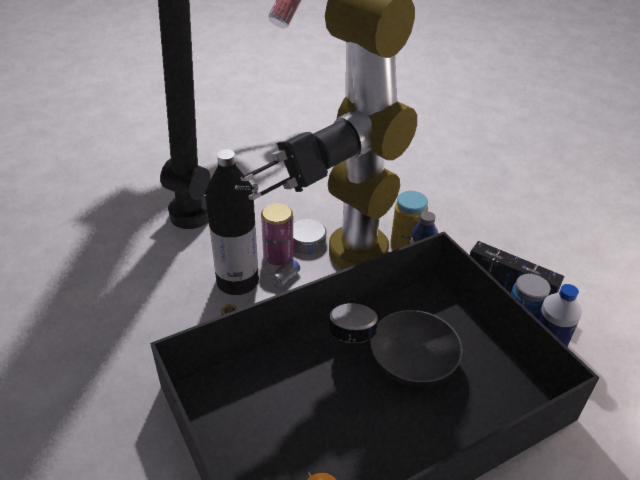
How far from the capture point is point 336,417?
106.5cm

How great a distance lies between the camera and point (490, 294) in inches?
46.17

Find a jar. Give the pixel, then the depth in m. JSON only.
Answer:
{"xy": [406, 217], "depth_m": 1.299}

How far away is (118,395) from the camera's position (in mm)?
1093

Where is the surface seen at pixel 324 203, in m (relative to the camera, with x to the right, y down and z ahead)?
(0.011, -0.087, 1.506)

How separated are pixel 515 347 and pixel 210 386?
0.556 metres

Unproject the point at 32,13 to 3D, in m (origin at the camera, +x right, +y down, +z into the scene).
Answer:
(-1.056, -0.832, 2.316)

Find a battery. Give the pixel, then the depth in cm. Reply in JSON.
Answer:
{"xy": [285, 273], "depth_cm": 128.4}

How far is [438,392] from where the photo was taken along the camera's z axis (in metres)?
1.107

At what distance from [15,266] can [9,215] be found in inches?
7.21

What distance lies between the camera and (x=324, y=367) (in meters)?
1.142

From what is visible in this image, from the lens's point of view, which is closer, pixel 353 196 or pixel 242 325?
pixel 242 325

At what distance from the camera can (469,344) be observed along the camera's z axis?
1189mm

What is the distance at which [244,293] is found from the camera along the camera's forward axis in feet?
4.193

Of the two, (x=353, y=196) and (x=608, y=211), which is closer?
(x=353, y=196)

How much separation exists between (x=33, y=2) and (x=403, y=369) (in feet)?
6.885

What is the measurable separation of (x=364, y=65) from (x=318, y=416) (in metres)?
0.588

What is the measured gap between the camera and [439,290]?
129.3 cm

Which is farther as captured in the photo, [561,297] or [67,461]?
[561,297]
